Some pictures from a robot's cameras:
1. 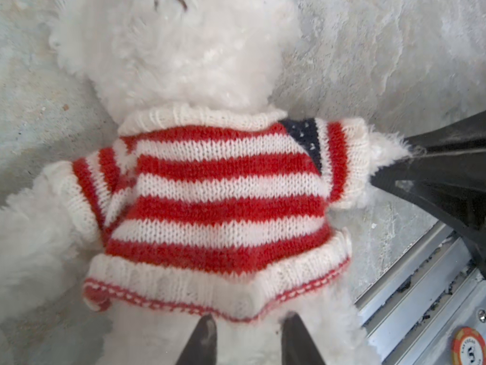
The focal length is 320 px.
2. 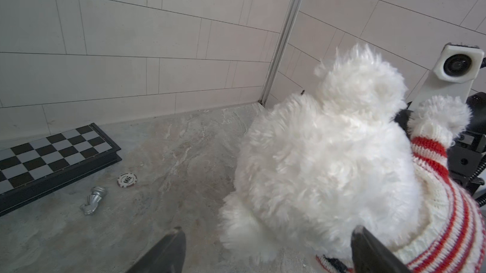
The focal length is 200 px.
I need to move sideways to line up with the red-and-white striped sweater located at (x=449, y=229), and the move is 5.0 inches to the right.
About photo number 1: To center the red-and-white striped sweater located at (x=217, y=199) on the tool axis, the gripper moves 0.4 inches to the left and 0.4 inches up.
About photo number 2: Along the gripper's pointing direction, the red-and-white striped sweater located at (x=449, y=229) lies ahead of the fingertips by 1.2 inches.
